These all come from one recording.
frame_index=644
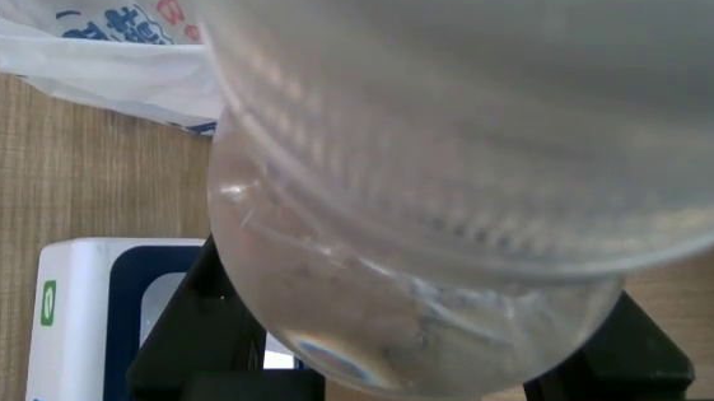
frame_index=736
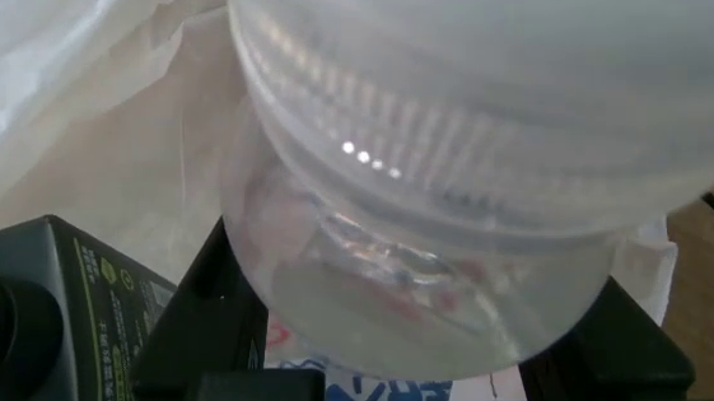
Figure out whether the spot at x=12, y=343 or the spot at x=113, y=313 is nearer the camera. The spot at x=12, y=343, it seems.
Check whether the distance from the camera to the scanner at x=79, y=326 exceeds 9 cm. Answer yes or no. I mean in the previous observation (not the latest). Yes
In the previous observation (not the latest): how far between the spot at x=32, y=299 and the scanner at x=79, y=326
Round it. Straight line: 5 cm.
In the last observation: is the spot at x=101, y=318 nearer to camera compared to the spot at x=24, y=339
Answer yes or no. No
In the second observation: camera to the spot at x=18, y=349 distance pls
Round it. Looks like 9 cm.
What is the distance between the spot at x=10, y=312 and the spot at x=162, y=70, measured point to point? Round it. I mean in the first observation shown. About 13 cm apart.
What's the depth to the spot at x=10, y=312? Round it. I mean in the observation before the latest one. I'd estimate 17 cm.
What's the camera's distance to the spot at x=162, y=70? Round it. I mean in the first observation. About 14 cm.
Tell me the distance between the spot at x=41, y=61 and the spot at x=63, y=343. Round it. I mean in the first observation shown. About 10 cm, straight-line.
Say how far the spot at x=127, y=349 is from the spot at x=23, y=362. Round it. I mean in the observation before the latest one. Roughly 6 cm.
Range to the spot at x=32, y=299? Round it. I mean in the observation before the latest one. It's about 18 cm away.
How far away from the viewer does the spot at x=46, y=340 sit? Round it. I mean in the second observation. Close to 10 cm.
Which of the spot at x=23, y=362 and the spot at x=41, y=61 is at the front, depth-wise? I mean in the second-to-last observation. The nearer one is the spot at x=41, y=61.
